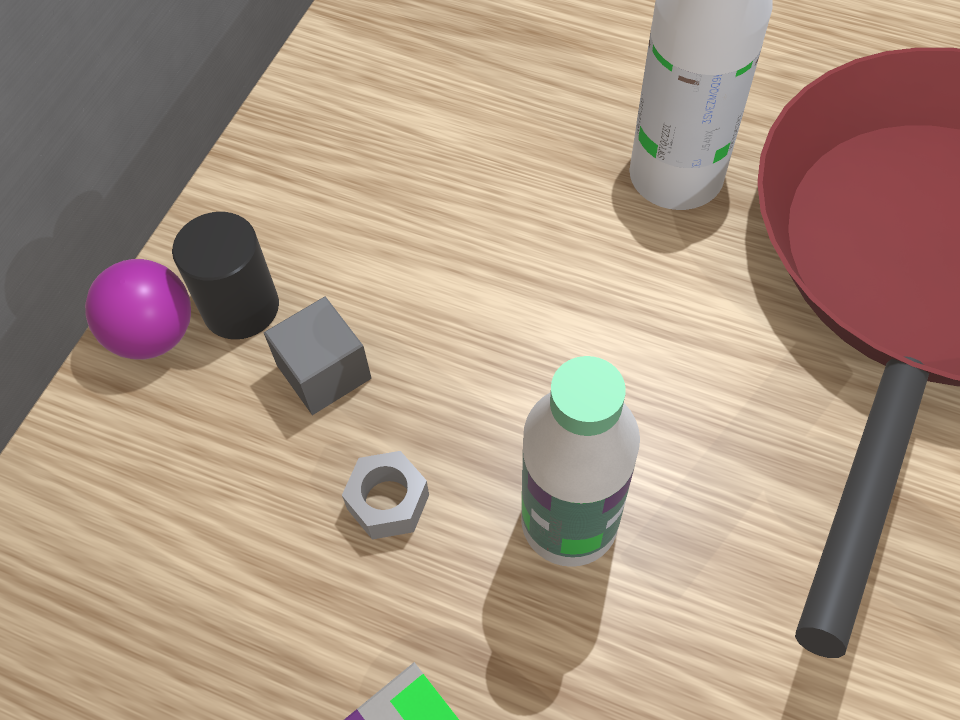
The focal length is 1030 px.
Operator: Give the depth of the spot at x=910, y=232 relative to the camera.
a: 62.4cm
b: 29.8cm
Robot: a
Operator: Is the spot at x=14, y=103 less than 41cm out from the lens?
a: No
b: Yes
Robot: a
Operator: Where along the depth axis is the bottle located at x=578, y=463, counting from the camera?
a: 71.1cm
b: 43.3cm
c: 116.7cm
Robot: b
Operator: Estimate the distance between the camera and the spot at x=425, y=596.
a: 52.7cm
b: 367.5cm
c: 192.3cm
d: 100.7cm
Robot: a
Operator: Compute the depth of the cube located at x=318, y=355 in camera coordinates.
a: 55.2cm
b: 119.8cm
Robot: a
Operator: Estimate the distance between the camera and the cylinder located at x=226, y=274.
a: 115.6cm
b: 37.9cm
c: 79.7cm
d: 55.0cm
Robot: d
